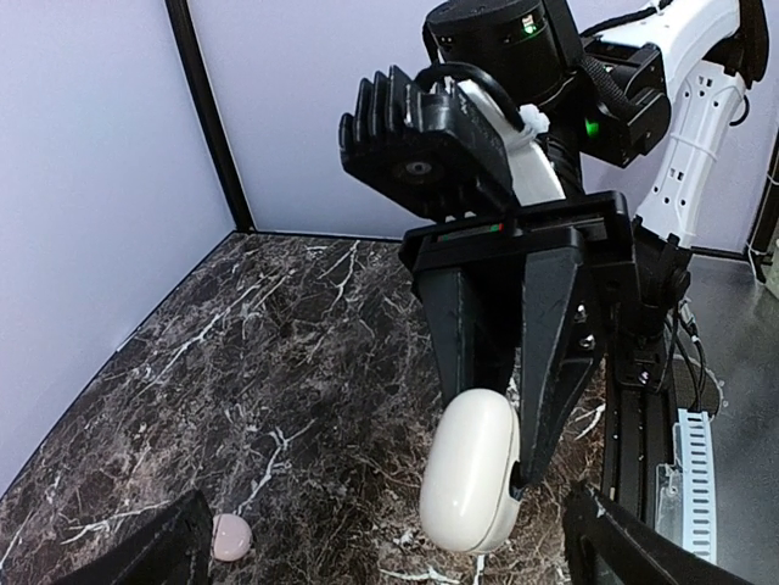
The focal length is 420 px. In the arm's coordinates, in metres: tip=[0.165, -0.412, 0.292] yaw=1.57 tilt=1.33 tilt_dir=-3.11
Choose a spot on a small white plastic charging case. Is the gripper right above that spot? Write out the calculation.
Small white plastic charging case: at (469, 511)
Going straight down, the gripper lands: below the picture
Offset right in the picture ≈ 0.020 m
Offset up in the picture ≈ 0.006 m
Picture right, in the arm's axes = (cos(yaw), sin(yaw)) = (cos(1.57), sin(1.57)) = (0.001, 1.000)
Picture up, in the arm's axes = (-sin(yaw), cos(yaw)) = (-1.000, 0.001)
Move = offset right * picture right + offset up * picture up = 0.020 * (0.001, 1.000) + 0.006 * (-1.000, 0.001) = (-0.006, 0.020) m
Target = tip + move = (0.165, -0.412) + (-0.006, 0.020) = (0.159, -0.392) m
Distance to move = sqrt((-0.006)^2 + 0.020^2) = 0.021 m
Lined up (within 0.02 m)? 0.021 >= 0.02, so no
